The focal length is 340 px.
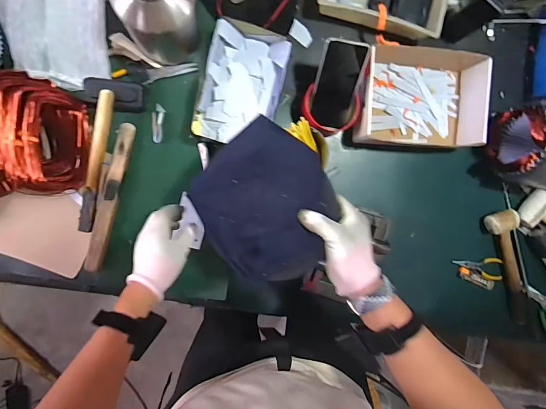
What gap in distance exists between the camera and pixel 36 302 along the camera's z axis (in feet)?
4.603

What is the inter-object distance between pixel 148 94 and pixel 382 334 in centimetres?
57.2

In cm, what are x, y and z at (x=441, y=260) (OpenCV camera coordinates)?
(37.6, 12.6, 75.8)

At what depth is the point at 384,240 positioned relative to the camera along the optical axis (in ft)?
2.273

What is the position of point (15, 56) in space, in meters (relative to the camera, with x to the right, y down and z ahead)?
(-0.434, -0.250, 0.570)

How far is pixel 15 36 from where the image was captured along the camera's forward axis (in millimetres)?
564

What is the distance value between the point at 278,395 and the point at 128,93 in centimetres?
55.3

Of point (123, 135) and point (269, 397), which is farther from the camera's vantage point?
point (123, 135)

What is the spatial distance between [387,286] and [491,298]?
480 millimetres

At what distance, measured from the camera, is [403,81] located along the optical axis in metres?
0.705

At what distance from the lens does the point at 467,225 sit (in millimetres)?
763

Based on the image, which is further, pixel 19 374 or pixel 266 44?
pixel 19 374

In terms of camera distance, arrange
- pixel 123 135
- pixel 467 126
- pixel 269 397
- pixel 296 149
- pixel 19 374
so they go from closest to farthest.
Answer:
pixel 269 397 → pixel 296 149 → pixel 123 135 → pixel 467 126 → pixel 19 374

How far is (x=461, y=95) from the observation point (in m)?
0.721

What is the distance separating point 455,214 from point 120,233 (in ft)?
2.343

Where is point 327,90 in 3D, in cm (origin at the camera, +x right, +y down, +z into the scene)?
(11.7, -24.8, 73.4)

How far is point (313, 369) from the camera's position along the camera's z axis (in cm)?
58.6

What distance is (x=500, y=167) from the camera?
707mm

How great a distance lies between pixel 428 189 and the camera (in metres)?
0.739

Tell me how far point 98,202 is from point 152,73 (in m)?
0.260

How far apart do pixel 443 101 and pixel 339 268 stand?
0.494 m

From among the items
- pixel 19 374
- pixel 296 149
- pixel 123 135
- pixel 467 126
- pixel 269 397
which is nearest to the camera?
pixel 269 397

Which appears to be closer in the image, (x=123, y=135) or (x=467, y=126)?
(x=123, y=135)
